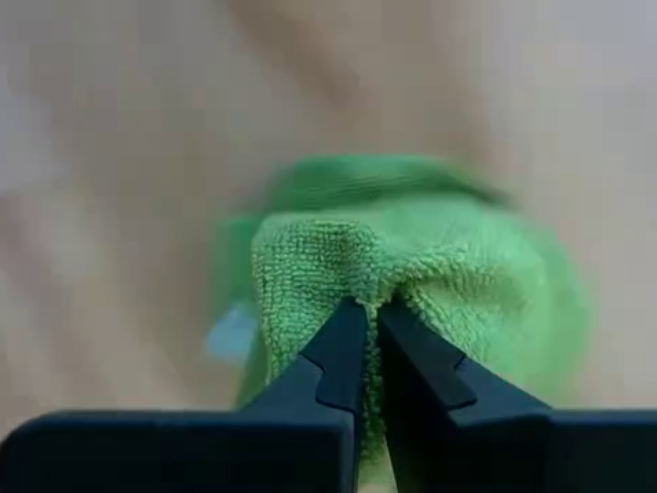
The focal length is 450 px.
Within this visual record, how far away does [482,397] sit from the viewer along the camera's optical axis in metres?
0.061

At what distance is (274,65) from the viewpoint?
8.02 inches

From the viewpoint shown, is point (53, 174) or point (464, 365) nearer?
point (464, 365)

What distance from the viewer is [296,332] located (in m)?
0.100

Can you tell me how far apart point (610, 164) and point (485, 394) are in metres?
0.197

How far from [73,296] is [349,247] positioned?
0.179m

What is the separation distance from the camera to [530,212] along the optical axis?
0.215m

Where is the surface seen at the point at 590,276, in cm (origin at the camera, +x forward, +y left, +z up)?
(22.0, -13.1, -1.5)

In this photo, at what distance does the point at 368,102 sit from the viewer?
0.678 ft

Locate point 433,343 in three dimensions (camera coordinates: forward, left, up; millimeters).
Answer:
(79, -19, -17)

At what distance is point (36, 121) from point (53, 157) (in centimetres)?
1.7

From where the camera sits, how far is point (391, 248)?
0.098 metres

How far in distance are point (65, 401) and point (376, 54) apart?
23.1 cm

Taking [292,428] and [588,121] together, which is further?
[588,121]

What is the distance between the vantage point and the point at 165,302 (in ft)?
0.727

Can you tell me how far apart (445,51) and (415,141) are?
0.042 m

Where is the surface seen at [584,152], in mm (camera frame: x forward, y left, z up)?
(211, -123, 45)

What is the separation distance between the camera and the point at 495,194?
0.213 metres

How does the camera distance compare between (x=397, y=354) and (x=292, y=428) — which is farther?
(x=397, y=354)

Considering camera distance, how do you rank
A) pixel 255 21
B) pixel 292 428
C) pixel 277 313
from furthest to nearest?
pixel 255 21 > pixel 277 313 > pixel 292 428

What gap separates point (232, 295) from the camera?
22.0 centimetres

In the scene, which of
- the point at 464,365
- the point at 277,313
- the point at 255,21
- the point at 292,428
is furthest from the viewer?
the point at 255,21
